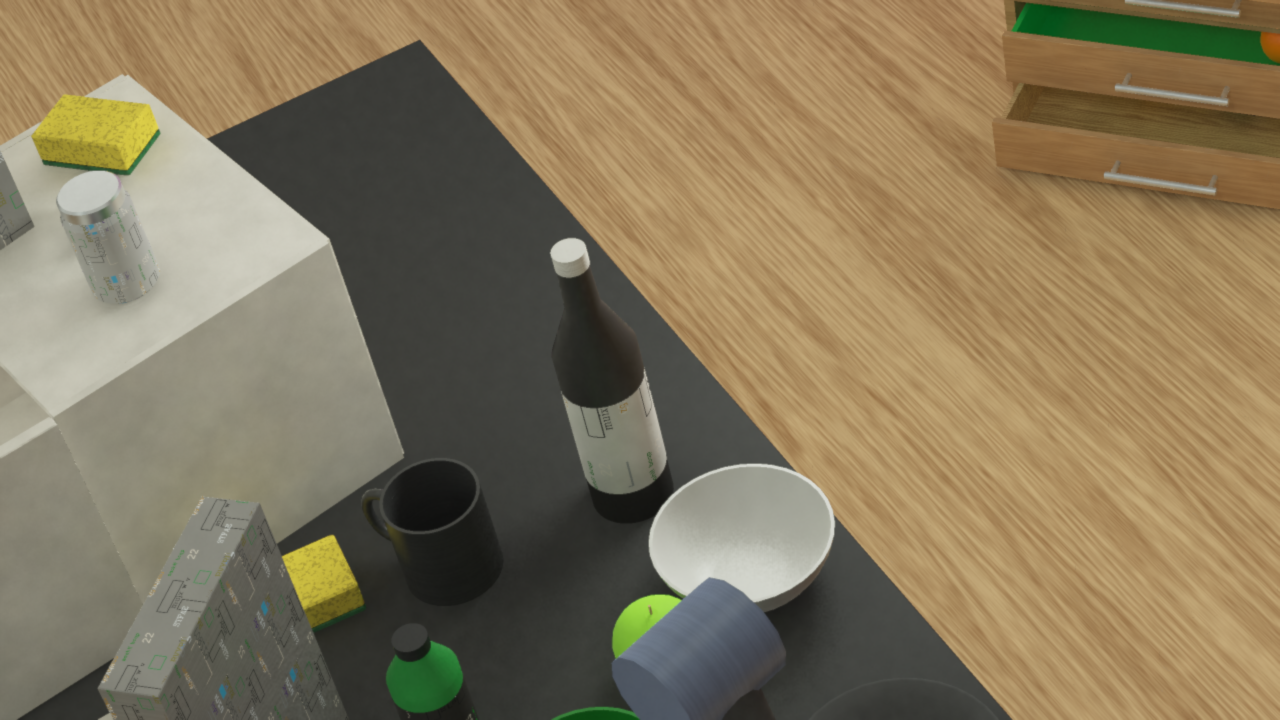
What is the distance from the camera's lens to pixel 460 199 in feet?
9.08

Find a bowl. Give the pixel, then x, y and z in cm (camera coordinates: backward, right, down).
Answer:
(744,533), at (-234.9, 9.3, 15.4)

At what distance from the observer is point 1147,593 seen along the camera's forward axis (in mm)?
3288

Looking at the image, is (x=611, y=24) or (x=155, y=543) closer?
(x=155, y=543)

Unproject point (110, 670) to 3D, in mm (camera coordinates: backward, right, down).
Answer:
(-1988, -399, 234)

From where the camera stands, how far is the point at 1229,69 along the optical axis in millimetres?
3670

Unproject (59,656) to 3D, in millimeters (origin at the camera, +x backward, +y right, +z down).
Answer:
(-2344, -515, 263)

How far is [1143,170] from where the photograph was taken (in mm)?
3773

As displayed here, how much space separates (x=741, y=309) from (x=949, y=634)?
0.69m

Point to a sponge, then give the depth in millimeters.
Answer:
[96, 134], 2433 millimeters

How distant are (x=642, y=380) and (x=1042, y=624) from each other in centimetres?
114.3

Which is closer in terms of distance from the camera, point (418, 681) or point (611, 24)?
point (418, 681)

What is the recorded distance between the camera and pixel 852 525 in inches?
136.14

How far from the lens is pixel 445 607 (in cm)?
235.8

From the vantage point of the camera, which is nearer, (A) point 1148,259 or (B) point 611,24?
(A) point 1148,259

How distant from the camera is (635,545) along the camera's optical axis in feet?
7.78

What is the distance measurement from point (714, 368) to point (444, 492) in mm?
1366

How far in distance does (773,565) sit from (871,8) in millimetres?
2084

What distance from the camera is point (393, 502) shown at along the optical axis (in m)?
2.36
